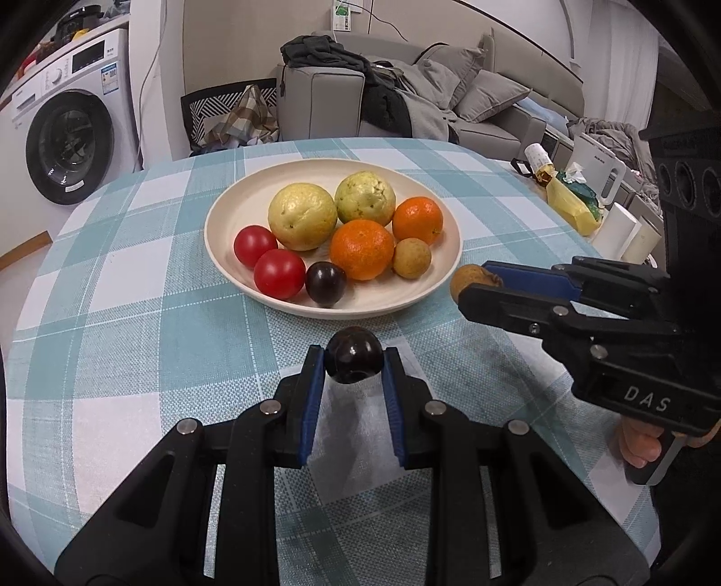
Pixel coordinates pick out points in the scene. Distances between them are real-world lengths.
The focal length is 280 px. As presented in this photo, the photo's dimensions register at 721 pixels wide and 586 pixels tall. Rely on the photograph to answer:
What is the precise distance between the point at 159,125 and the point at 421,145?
0.974m

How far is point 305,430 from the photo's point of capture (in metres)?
0.074

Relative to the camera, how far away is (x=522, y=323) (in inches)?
3.84

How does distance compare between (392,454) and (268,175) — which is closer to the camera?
(392,454)

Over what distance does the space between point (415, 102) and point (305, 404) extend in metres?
1.112

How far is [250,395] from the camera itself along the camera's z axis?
0.426 feet

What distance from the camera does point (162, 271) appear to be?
179 mm

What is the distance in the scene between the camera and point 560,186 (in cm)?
48.8

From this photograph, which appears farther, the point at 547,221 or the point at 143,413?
the point at 547,221

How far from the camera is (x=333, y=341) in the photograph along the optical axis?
120mm

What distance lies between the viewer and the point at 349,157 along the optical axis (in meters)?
0.345

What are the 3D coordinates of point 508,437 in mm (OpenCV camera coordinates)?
(46, 46, 63)

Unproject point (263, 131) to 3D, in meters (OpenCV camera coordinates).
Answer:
(-0.463, -0.783, 1.233)

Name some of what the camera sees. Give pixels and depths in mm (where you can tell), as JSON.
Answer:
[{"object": "dark plum", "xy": [354, 355], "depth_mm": 112}, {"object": "plate", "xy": [225, 266]}]

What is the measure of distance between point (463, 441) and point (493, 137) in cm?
141.4

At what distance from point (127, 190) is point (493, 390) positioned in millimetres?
445

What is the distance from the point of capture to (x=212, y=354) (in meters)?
0.142

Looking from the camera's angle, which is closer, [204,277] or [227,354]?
[227,354]
